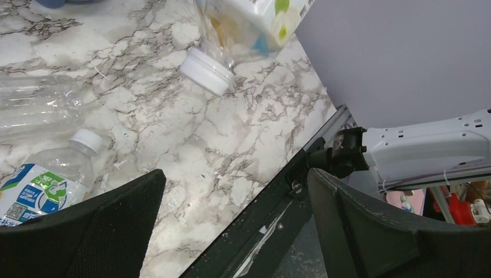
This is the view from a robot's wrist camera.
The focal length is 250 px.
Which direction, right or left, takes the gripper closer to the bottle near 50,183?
Left
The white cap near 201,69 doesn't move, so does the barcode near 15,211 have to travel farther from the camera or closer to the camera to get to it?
Closer
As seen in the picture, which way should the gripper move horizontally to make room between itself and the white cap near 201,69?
Right
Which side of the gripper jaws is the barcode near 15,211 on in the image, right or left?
Left
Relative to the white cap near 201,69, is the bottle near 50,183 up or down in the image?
Down
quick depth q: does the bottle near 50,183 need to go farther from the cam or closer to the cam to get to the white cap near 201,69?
Closer
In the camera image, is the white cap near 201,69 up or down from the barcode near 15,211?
Up
